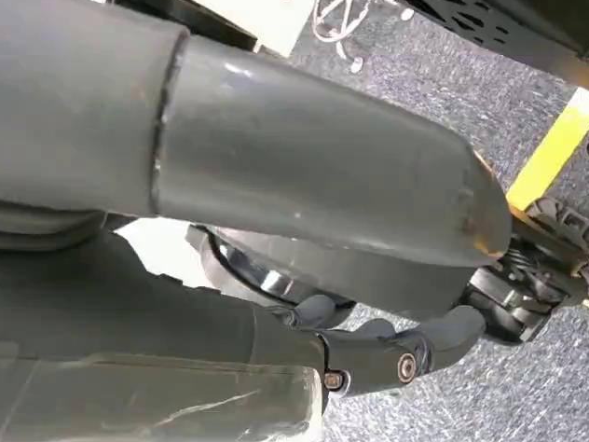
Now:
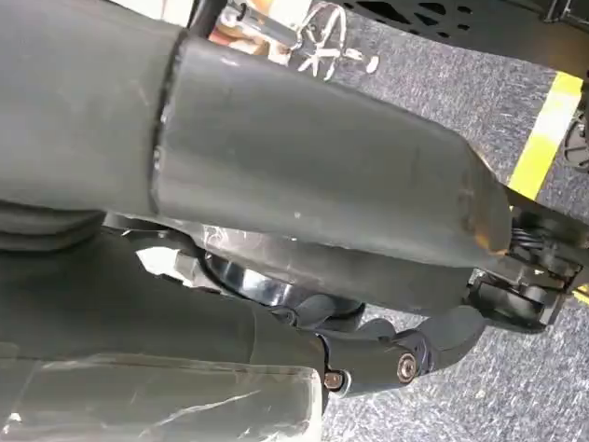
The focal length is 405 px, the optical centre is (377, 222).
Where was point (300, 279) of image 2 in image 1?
[302, 276]
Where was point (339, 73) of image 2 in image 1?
[372, 15]
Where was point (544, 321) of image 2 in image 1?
[524, 337]
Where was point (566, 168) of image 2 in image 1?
[586, 161]
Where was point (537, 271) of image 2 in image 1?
[525, 297]
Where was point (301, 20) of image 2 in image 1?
out of view
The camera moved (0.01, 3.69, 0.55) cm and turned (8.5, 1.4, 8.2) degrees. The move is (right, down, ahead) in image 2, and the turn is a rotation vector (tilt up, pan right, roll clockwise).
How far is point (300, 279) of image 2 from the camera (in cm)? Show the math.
In image 1: (302, 276)
Lens distortion: small
Corrected for the turn = (302, 276) rotated by (-8.5, -1.4, -8.2) degrees = (302, 351)
Shift in y = 351 - 279 = 72 px
Pixels from centre = 351 - 222 = 129 px
Depth = (focal length * move down - pixels from centre * move ahead) / shift = (405 * 3.69 - 129 * 0.55) / 72 = (1494.45 - 70.95) / 72 = 1423.5 / 72 = 19.8 cm
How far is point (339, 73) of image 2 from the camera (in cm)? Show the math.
In image 1: (372, 15)
Lens distortion: small
Corrected for the turn = (372, 15) rotated by (-8.5, -1.4, -8.2) degrees = (339, 89)
Shift in y = 89 - 73 = 16 px
Pixels from centre = 89 - 222 = -133 px
Depth = (focal length * move down - pixels from centre * move ahead) / shift = (405 * 3.69 - (-133) * 0.55) / 16 = (1494.45 - (-73.15)) / 16 = 1567.6 / 16 = 98.0 cm
